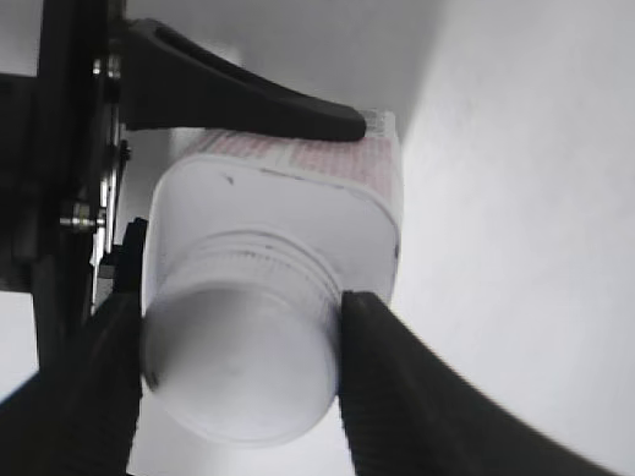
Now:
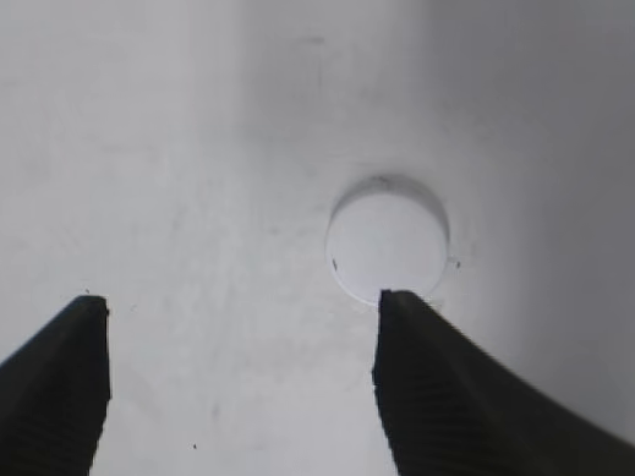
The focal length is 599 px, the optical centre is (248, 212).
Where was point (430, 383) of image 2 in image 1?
on the gripper
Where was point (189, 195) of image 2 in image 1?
out of view
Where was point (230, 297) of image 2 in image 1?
out of view
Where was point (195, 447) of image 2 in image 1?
out of view
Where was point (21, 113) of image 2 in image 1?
out of view
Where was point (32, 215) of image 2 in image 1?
out of view
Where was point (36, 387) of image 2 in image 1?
on the gripper
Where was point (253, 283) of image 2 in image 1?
out of view
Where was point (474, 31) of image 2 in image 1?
out of view
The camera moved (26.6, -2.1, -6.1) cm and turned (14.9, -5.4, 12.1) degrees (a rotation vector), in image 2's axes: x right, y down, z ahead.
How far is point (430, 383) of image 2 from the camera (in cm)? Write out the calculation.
In image 1: it moves with the camera, so can't triangulate
Estimated depth ~ 9.2 cm
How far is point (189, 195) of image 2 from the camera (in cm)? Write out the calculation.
In image 1: out of view, so can't triangulate
Estimated depth ~ 19.3 cm
